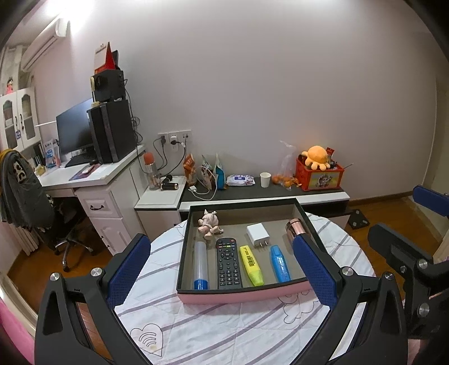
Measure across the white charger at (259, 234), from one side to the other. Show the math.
True size ≈ 4.4 cm
Edge pixels: (249, 239), (267, 231)
Apparent size = √((267 - 249)² + (239 - 231)²) = 20 px
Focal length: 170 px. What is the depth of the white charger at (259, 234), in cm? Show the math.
Distance = focal length · true size / apparent size = 170 · 4.4 / 20 = 37.4 cm
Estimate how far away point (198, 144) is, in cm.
118.9
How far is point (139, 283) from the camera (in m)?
0.289
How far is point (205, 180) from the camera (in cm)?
118.2
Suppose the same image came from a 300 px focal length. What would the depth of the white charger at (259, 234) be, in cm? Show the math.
Distance = focal length · true size / apparent size = 300 · 4.4 / 20 = 66.0 cm
